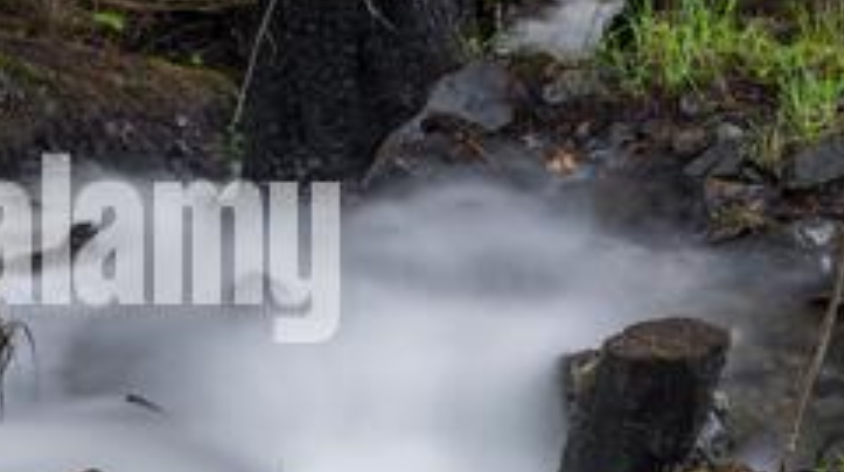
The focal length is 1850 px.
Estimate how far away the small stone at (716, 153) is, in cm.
668.8
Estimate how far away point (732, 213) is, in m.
6.40
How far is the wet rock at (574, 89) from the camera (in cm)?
747.3
